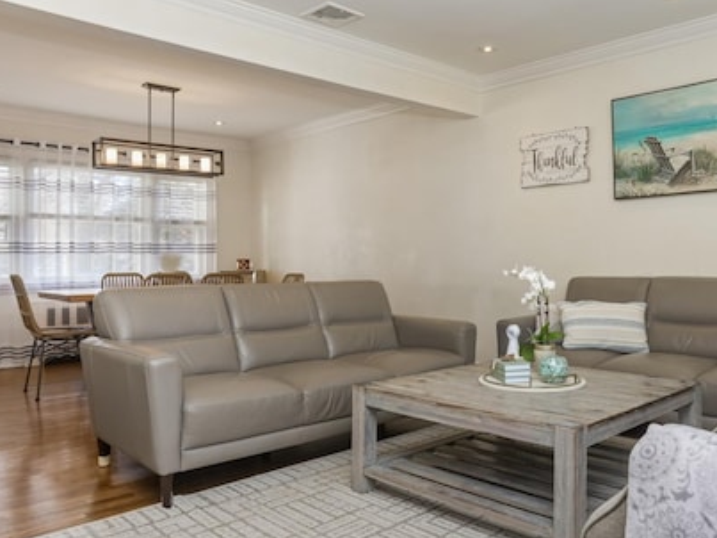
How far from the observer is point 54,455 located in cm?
355

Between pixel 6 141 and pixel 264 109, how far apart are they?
97.9 inches

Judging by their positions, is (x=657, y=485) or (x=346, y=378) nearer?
(x=657, y=485)

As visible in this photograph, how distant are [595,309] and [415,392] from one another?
5.80 feet

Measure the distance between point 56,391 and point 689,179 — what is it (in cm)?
511

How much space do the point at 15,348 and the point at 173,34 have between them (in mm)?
4300

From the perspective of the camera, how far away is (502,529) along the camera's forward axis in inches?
90.9

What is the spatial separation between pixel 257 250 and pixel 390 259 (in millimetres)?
2569

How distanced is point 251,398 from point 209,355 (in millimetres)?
584

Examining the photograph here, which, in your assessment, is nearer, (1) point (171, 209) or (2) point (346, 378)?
(2) point (346, 378)

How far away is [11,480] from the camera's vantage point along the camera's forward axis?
3.16 metres

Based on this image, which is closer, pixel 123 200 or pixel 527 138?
pixel 527 138

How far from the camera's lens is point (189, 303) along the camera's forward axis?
11.5ft

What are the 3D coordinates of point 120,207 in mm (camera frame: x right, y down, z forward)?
(-2575, -668, 7149)

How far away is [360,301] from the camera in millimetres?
4243

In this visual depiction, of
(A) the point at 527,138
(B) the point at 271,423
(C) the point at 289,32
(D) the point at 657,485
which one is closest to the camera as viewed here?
(D) the point at 657,485

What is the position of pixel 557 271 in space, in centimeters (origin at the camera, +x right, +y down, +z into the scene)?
(155, 2, 463)

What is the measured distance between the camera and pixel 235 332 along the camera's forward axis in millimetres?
3623

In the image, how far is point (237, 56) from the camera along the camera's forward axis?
12.6ft

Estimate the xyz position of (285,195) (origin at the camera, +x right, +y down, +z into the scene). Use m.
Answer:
(-0.85, -0.88, 7.58)

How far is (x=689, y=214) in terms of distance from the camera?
3862mm

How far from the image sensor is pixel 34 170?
21.8ft

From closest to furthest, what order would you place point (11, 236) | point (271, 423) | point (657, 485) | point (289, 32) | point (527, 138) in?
point (657, 485) → point (271, 423) → point (289, 32) → point (527, 138) → point (11, 236)
